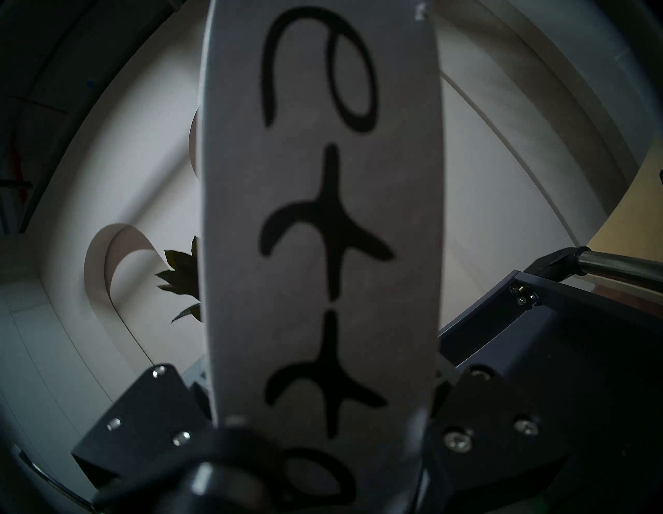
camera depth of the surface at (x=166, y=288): 42.2 inches
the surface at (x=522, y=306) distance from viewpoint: 11.7 inches
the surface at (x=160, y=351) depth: 66.2 inches
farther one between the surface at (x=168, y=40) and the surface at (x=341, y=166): The surface at (x=168, y=40)
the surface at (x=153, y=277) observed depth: 64.2 inches
